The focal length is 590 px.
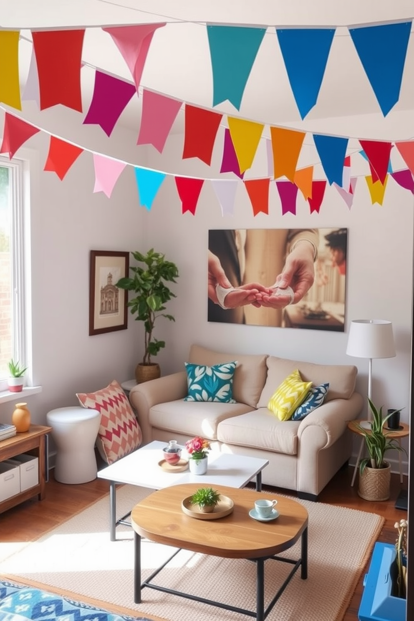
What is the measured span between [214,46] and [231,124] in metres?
0.72

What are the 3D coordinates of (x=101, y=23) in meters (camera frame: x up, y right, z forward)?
(1.37, -0.50, 2.81)

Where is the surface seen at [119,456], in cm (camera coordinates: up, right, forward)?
(-105, -62, 423)

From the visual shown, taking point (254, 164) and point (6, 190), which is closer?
point (6, 190)

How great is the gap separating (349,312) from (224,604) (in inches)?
102

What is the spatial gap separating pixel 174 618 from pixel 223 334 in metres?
2.78

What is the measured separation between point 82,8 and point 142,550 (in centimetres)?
272

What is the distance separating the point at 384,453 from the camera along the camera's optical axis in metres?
4.27

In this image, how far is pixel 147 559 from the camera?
3.12 meters

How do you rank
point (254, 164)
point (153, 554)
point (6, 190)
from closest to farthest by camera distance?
point (153, 554)
point (6, 190)
point (254, 164)

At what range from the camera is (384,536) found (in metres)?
3.41

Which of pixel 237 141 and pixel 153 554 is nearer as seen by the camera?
pixel 237 141

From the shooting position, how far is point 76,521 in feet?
11.7

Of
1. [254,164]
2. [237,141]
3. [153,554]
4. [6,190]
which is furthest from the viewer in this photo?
[254,164]

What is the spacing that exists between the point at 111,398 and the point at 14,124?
7.81 feet

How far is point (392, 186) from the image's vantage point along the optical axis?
172 inches

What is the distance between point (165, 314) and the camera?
523 centimetres

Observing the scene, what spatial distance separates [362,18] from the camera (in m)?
2.64

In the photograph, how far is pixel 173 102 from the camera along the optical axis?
7.47ft

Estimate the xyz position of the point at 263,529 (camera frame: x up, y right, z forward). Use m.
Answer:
(-0.98, 0.25, 2.63)

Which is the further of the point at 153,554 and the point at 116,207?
the point at 116,207

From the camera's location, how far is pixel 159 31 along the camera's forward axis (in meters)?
2.87

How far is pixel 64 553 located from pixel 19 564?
0.24 meters
